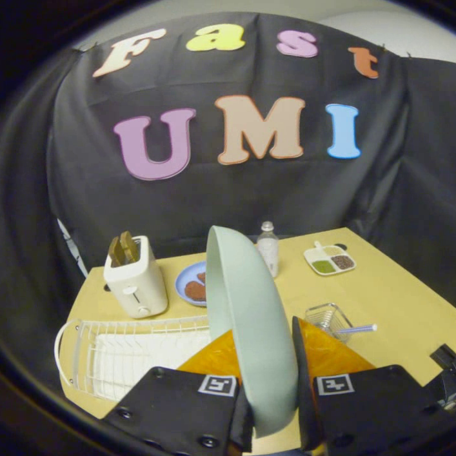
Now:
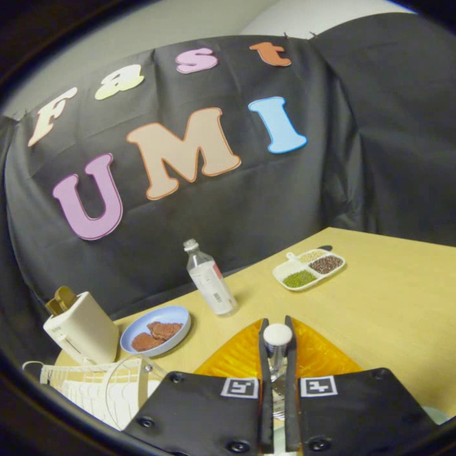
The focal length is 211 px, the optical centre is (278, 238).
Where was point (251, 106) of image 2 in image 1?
[328, 107]
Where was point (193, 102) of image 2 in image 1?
[283, 86]
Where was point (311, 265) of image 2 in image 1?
[333, 258]
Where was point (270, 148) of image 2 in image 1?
[329, 150]
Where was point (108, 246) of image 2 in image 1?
[160, 188]
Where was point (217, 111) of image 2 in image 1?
[301, 104]
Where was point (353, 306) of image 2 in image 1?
[353, 294]
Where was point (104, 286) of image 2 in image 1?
[145, 224]
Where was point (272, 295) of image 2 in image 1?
[303, 272]
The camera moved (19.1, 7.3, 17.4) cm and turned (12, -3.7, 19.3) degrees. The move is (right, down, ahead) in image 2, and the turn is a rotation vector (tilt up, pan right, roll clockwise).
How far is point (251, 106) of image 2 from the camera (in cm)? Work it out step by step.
Match in image 1: (328, 107)
Lens distortion: too large to triangulate
Depth ≈ 71.3 cm
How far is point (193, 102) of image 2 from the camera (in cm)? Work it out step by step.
Match in image 1: (283, 86)
Lens distortion: too large to triangulate
Depth ≈ 61.2 cm
